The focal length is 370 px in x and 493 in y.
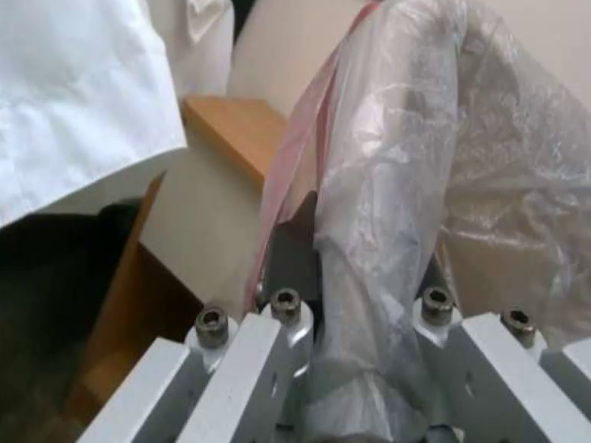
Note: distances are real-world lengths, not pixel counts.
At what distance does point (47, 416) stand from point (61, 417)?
0.020 metres

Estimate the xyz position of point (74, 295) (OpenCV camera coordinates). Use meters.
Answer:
(-0.437, 0.109, 0.753)

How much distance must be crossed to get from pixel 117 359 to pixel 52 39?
1.878 ft

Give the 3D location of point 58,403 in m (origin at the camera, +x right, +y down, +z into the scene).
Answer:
(-0.382, 0.221, 0.617)

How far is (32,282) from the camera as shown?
71.1cm

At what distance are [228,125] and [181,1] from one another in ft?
0.507

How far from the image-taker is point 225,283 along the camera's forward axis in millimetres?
490

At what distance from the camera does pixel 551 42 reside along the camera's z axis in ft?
2.127

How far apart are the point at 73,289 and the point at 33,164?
2.212 ft

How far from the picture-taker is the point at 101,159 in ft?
0.594

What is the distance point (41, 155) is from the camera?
177 millimetres

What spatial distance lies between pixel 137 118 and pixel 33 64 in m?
0.050

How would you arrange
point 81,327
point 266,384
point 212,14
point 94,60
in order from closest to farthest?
1. point 266,384
2. point 94,60
3. point 212,14
4. point 81,327

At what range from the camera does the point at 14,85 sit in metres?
0.176

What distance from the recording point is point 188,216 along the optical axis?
0.486m

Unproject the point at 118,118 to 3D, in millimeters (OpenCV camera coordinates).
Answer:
(-87, -38, 185)

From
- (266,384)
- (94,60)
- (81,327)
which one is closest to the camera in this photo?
(266,384)

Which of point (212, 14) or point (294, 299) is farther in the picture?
point (212, 14)

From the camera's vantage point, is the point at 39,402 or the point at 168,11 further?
the point at 39,402

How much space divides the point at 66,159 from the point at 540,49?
2.495ft

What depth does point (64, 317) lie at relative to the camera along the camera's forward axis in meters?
0.712

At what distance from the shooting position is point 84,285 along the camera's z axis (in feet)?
2.561

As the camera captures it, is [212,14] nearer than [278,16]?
Yes
